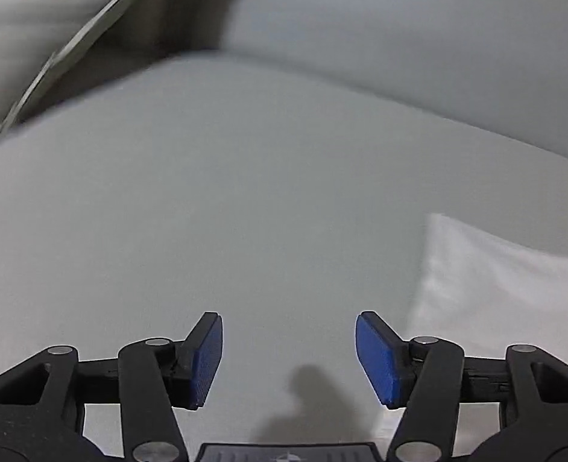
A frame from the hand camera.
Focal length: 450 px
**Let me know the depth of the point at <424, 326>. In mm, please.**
Roughly 255 millimeters from the viewpoint.

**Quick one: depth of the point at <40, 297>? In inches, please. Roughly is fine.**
I'd estimate 9 inches.

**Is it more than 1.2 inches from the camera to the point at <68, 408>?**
yes

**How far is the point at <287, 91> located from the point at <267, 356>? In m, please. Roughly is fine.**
About 0.37 meters, straight-line.

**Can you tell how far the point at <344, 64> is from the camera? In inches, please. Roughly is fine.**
I'd estimate 24 inches.

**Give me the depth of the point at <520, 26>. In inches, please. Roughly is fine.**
Approximately 20 inches.

